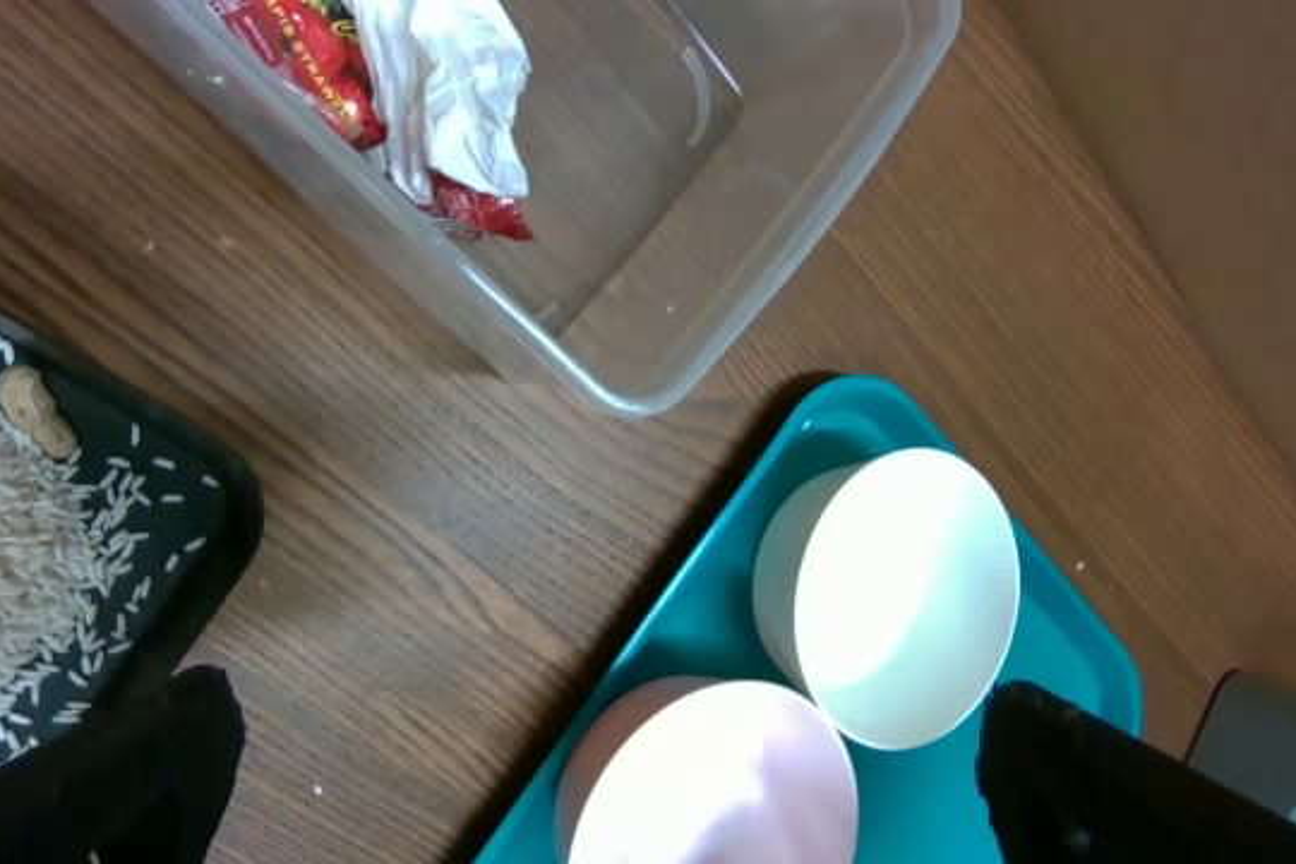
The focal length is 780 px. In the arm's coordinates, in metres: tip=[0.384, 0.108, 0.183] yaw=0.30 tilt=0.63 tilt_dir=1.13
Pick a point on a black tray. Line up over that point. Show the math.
Black tray: pixel (111, 411)
Spot straight below the gripper: (365, 526)
Gap right in the image: about -0.073 m
Gap up in the image: about 0.037 m
Image right, in the arm's axes = (cos(yaw), sin(yaw)) = (cos(0.30), sin(0.30)) = (0.955, 0.296)
Image up, in the arm's axes = (-sin(yaw), cos(yaw)) = (-0.296, 0.955)
Move = gap right * image right + gap up * image up = -0.073 * (0.955, 0.296) + 0.037 * (-0.296, 0.955) = (-0.081, 0.014) m
Target = tip + move = (0.384, 0.108) + (-0.081, 0.014) = (0.303, 0.122) m
Length of the move = sqrt((-0.081)^2 + 0.014^2) = 0.082 m
Lined up to begin with (within 0.02 m)? 0.082 >= 0.02, so no
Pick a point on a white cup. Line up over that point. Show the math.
White cup: pixel (889, 555)
Spot straight below the gripper: (365, 526)
Gap right in the image: about 0.220 m
Gap up in the image: about -0.021 m
Image right, in the arm's axes = (cos(yaw), sin(yaw)) = (cos(0.30), sin(0.30)) = (0.955, 0.296)
Image up, in the arm's axes = (-sin(yaw), cos(yaw)) = (-0.296, 0.955)
Move = gap right * image right + gap up * image up = 0.220 * (0.955, 0.296) + (-0.021) * (-0.296, 0.955) = (0.216, 0.045) m
Target = tip + move = (0.384, 0.108) + (0.216, 0.045) = (0.600, 0.153) m
Length of the move = sqrt(0.216^2 + 0.045^2) = 0.221 m
Lined up to begin with (within 0.02 m)? 0.221 >= 0.02, so no
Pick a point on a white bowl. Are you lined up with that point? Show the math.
White bowl: pixel (709, 778)
Spot straight below the gripper: (365, 526)
Gap right in the image: about 0.127 m
Gap up in the image: about -0.103 m
Image right, in the arm's axes = (cos(yaw), sin(yaw)) = (cos(0.30), sin(0.30)) = (0.955, 0.296)
Image up, in the arm's axes = (-sin(yaw), cos(yaw)) = (-0.296, 0.955)
Move = gap right * image right + gap up * image up = 0.127 * (0.955, 0.296) + (-0.103) * (-0.296, 0.955) = (0.152, -0.061) m
Target = tip + move = (0.384, 0.108) + (0.152, -0.061) = (0.536, 0.047) m
Length of the move = sqrt(0.152^2 + (-0.061)^2) = 0.164 m
Lined up (within 0.02 m)? 0.164 >= 0.02, so no
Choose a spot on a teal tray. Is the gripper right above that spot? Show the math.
Teal tray: pixel (858, 418)
Spot straight below the gripper: (365, 526)
Gap right in the image: about 0.211 m
Gap up in the image: about 0.039 m
Image right, in the arm's axes = (cos(yaw), sin(yaw)) = (cos(0.30), sin(0.30)) = (0.955, 0.296)
Image up, in the arm's axes = (-sin(yaw), cos(yaw)) = (-0.296, 0.955)
Move = gap right * image right + gap up * image up = 0.211 * (0.955, 0.296) + 0.039 * (-0.296, 0.955) = (0.190, 0.100) m
Target = tip + move = (0.384, 0.108) + (0.190, 0.100) = (0.574, 0.208) m
Length of the move = sqrt(0.190^2 + 0.100^2) = 0.215 m
Lined up (within 0.02 m)? 0.215 >= 0.02, so no
